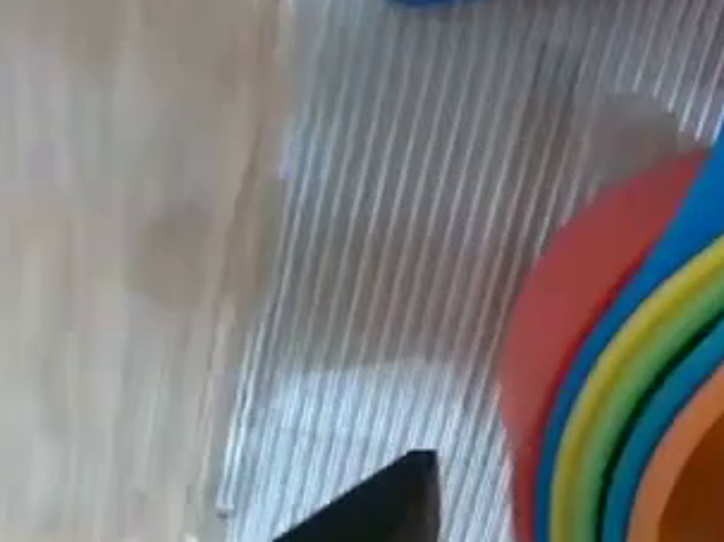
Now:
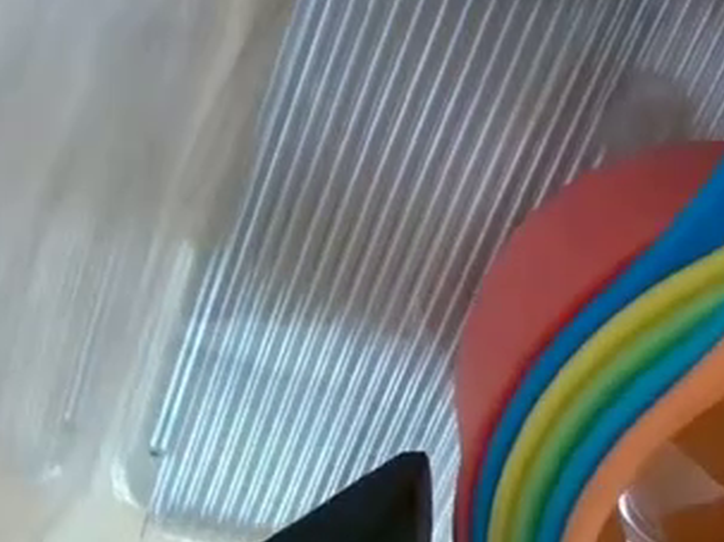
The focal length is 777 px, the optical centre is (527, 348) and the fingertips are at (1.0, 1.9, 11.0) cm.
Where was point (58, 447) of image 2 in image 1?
[133, 518]
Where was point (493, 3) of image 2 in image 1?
[470, 68]
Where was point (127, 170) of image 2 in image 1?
[172, 264]
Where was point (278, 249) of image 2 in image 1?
[309, 310]
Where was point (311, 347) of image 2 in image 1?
[358, 400]
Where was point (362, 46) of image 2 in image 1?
[357, 128]
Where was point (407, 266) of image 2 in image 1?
[430, 309]
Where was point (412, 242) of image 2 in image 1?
[431, 287]
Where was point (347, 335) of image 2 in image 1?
[391, 385]
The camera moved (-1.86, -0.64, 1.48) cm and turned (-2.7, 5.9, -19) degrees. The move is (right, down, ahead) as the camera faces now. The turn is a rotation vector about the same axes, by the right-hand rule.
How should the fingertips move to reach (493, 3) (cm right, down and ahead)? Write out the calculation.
Same point in image 1: (470, 68)
Lens distortion: small
Without the rotation = (470, 68) rotated by (2.7, -5.9, 19) degrees = (492, 8)
Disparity in y = 8 − 3 = 5 px, too small to triangulate
Estimated depth ≈ 11.7 cm
Right of the camera = (x − centre x) × depth ÷ focal length = (493 − 527) × 11.7 ÷ 777 = -0.5 cm
Down from the camera = (y − centre y) × depth ÷ focal length = (3 − 348) × 11.7 ÷ 777 = -5.2 cm
From the fingertips = (right, down, depth) − fingertips = (-0.5, -5.2, 11.7) − (1.0, 1.9, 11.0) = (-1.5, -7.1, 0.7) cm
Between the fingers? no
